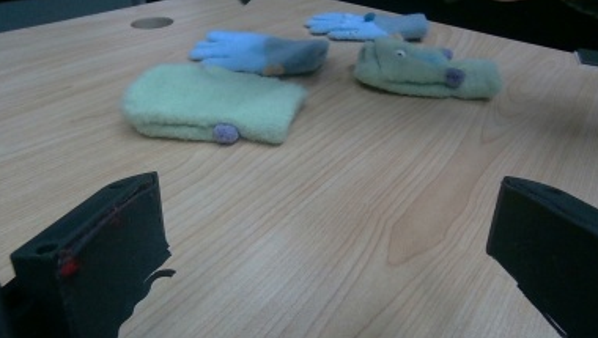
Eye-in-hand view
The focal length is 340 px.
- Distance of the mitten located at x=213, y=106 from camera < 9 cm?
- no
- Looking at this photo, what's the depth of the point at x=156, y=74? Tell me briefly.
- The range from the camera to the point at x=156, y=74 is 23.3 cm.
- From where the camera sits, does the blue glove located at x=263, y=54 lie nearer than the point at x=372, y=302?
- no
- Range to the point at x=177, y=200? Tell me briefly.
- Looking through the camera, the point at x=177, y=200 is about 17.8 cm away.
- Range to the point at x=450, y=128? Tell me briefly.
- The distance between the lens and the point at x=450, y=128 is 24.4 cm.
